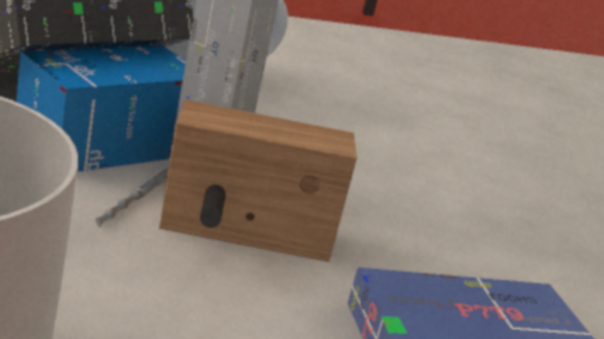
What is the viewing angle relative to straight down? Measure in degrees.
approximately 67°
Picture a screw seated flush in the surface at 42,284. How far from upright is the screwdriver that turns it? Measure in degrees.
approximately 89°
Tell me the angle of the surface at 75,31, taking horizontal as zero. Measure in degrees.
approximately 62°
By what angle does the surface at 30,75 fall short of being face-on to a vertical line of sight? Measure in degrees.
approximately 90°
